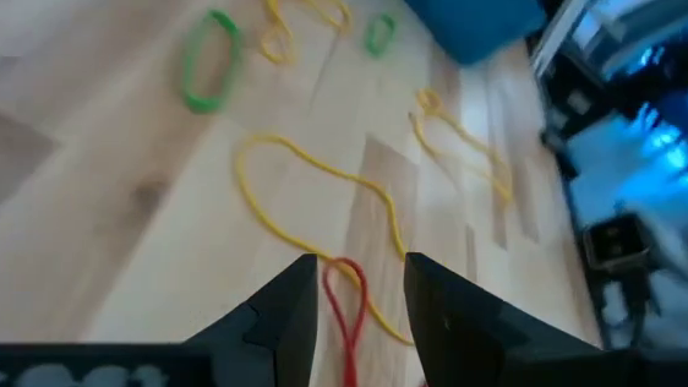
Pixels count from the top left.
Point (134,192) is it farther from camera than point (332,165)? Answer in JSON. Answer: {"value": false}
Out of point (545,271) and point (92,184), which is closer in? Answer in JSON. Answer: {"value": "point (92,184)"}
Compute the depth of point (453,210) in camera coordinates. [cm] Answer in JSON. Answer: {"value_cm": 28.1}
